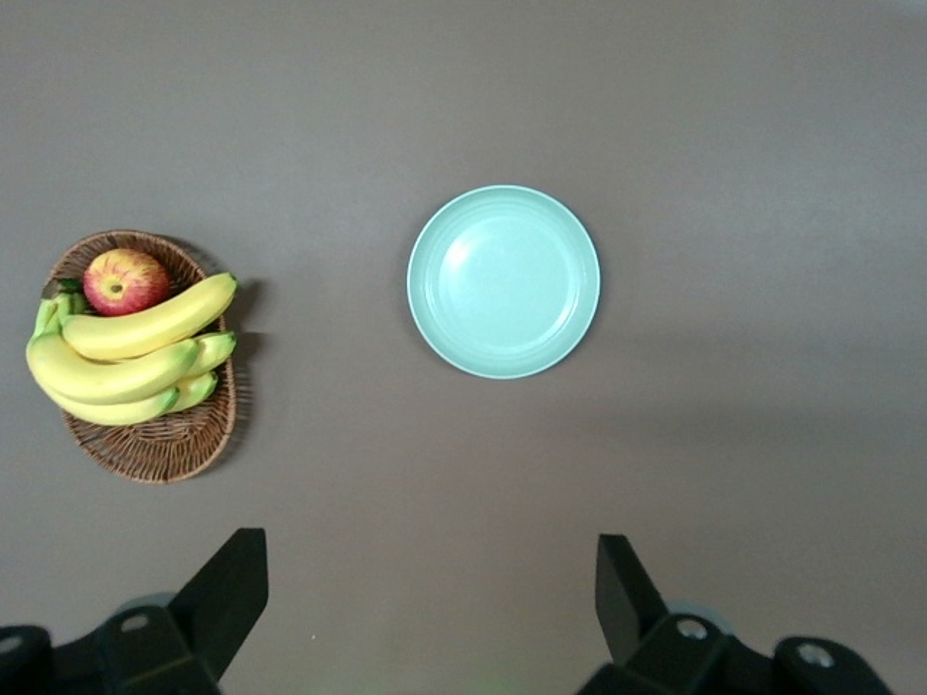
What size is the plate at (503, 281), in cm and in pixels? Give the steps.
Physical span ~ 19.9 cm
Edge pixels: (503, 186), (503, 378)
Apparent span = 378 - 186 = 192 px
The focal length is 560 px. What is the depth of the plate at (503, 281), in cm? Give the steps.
Distance from the camera = focal length * physical span / apparent span = 560 * 19.9 / 192 = 58.0 cm
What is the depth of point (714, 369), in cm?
60.9
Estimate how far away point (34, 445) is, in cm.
66.0
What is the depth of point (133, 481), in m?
0.664
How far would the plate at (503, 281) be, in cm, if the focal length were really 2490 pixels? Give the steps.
Distance from the camera = focal length * physical span / apparent span = 2490 * 19.9 / 192 = 258.1 cm
